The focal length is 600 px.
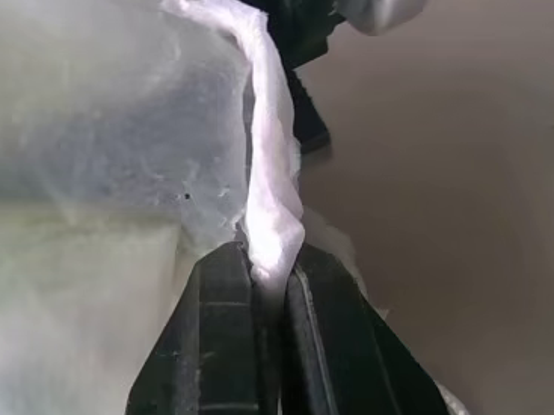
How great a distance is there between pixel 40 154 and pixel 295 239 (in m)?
0.052

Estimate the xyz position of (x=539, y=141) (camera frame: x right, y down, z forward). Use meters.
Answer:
(0.087, -0.022, 0.212)

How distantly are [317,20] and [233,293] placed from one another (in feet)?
0.197

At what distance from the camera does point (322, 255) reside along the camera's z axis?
0.084m

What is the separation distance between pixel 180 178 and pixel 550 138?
15.2 cm

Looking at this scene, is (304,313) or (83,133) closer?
(304,313)

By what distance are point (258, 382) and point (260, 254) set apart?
24 millimetres

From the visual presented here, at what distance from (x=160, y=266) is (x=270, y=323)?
34mm

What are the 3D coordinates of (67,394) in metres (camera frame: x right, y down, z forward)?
(-0.033, 0.030, 0.091)

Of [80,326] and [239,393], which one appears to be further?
[80,326]

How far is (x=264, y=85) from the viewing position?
0.100 m

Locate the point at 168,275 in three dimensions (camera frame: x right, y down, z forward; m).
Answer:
(-0.020, 0.012, 0.106)

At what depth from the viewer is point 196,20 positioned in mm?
113

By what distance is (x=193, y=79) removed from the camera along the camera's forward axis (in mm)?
112

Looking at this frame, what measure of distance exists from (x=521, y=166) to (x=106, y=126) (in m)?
0.143

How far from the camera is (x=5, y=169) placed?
4.09 inches

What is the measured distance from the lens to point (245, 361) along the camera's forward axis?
65 millimetres

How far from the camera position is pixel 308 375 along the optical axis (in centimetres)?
6.5

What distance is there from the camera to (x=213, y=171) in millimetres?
111

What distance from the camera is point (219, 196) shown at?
11.0 centimetres
